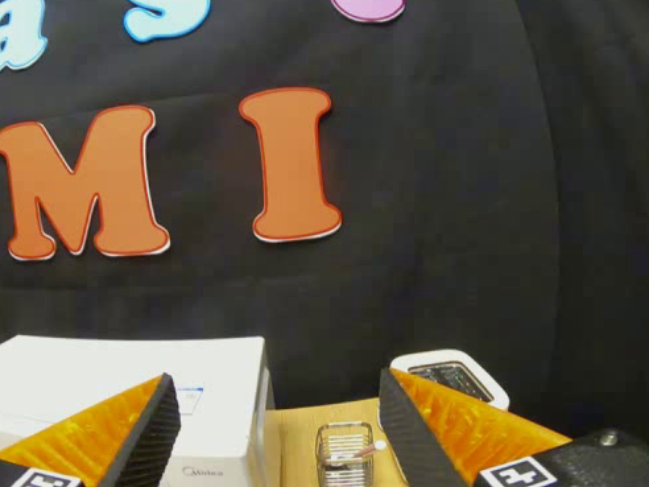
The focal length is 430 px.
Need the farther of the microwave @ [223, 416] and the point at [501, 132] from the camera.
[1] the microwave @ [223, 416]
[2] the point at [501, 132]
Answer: [2] the point at [501, 132]
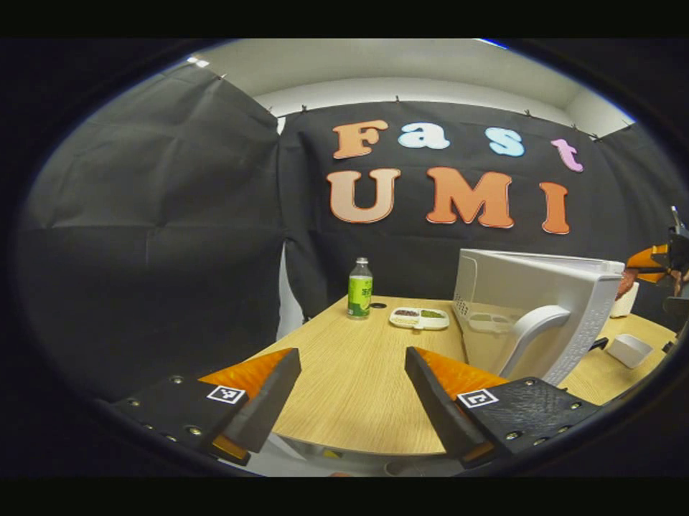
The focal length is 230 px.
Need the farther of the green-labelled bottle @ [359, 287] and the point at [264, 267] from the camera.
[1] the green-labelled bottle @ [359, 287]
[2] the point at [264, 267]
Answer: [2] the point at [264, 267]
